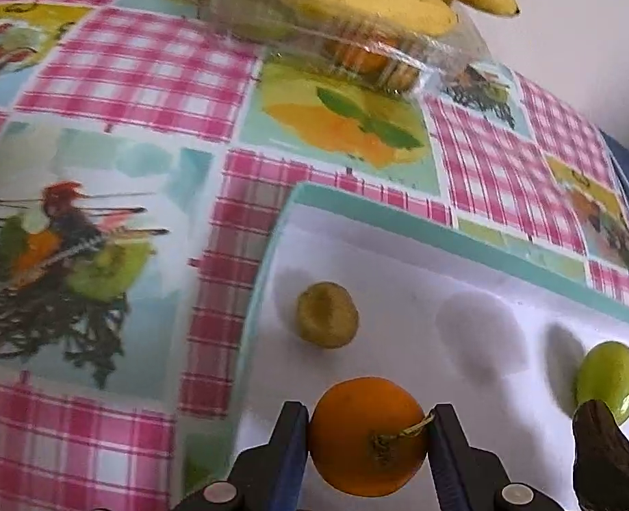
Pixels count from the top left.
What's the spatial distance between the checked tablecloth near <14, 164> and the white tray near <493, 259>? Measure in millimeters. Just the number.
235
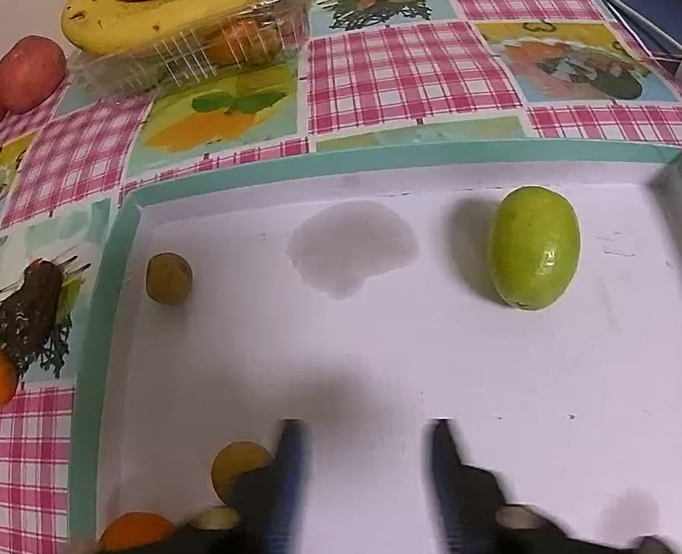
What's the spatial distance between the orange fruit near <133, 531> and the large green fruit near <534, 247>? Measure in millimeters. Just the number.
183
